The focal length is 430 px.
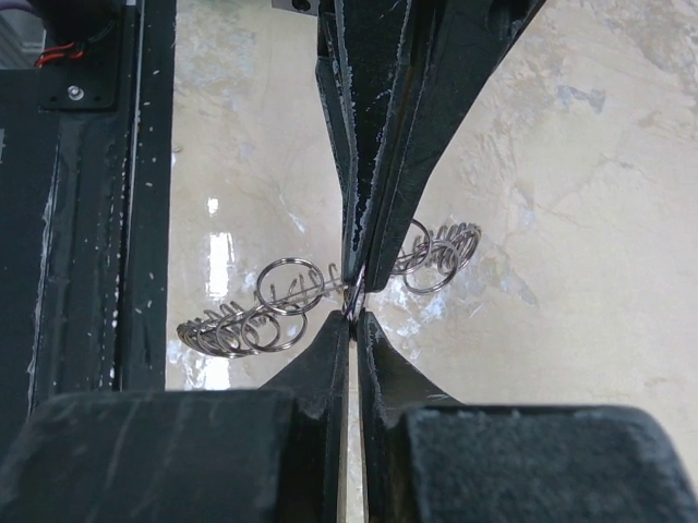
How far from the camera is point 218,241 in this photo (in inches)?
15.54

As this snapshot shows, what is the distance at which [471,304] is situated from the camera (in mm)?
397

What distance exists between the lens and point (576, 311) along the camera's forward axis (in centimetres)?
40.4

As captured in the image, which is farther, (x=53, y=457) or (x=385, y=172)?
(x=385, y=172)

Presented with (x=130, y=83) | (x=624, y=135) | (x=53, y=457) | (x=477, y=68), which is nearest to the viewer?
(x=53, y=457)

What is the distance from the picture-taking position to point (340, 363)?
0.096 meters

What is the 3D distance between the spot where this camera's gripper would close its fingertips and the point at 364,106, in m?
0.074

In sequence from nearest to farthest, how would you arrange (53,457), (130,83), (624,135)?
1. (53,457)
2. (130,83)
3. (624,135)

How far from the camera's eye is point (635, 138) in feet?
1.520

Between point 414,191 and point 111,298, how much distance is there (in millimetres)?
349

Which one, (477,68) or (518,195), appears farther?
(518,195)

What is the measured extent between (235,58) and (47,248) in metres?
0.261

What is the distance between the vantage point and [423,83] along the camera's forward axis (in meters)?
0.097

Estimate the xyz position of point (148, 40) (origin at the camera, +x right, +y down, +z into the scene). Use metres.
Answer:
(-0.220, -0.240, 0.448)

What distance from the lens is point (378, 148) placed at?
0.107 metres

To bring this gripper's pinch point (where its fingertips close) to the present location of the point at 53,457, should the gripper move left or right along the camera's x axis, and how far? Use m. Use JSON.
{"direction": "left", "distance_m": 0.021}

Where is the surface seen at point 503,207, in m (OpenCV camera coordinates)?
(0.145, -0.060, 0.427)

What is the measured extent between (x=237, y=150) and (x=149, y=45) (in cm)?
15.8

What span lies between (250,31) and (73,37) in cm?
17.1

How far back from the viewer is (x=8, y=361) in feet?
1.133

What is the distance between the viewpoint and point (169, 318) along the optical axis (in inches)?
14.68

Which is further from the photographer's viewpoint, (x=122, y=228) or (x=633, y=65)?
(x=633, y=65)

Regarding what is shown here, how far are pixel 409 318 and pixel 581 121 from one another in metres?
0.295

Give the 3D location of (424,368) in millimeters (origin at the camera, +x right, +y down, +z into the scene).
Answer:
(59, 89, 378)

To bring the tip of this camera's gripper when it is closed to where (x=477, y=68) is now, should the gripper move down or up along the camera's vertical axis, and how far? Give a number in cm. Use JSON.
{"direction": "up", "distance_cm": 6.2}

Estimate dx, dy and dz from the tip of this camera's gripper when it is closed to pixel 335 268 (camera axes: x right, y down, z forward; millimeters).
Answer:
(-19, -17, 247)

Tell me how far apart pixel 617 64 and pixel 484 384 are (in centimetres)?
40.1
